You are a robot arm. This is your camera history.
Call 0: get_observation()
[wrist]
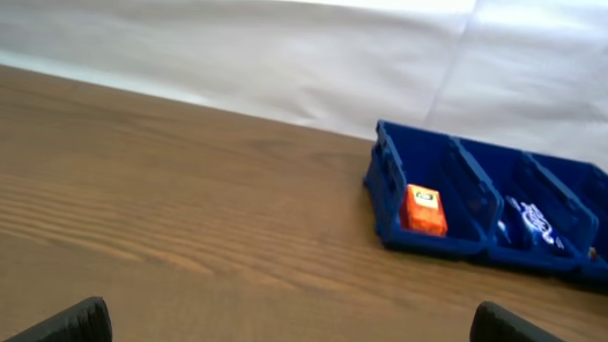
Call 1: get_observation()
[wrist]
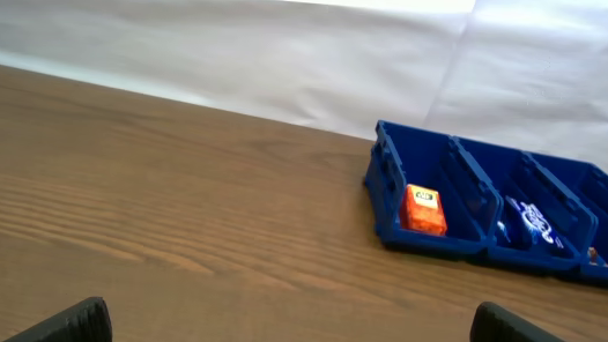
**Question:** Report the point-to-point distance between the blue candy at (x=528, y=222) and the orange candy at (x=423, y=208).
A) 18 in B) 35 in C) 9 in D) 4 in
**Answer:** D

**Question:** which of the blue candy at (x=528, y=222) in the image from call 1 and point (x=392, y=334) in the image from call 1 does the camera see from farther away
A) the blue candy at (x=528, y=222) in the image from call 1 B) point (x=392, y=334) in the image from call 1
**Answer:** A

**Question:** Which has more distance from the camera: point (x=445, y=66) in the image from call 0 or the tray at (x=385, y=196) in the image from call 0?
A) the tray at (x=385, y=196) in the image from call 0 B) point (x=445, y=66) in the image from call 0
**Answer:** B

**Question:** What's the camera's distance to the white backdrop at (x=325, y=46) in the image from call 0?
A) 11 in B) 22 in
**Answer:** B

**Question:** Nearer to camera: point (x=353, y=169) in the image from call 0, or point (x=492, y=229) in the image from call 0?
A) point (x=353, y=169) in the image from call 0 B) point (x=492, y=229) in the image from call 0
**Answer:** B

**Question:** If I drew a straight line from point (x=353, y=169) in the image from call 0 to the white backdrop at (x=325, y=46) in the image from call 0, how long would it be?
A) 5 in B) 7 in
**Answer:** B

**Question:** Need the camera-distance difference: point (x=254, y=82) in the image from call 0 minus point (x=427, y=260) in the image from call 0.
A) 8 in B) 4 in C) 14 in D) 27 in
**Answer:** A

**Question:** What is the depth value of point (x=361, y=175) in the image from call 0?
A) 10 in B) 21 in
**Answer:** B

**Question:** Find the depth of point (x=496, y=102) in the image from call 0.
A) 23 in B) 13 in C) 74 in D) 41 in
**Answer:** A

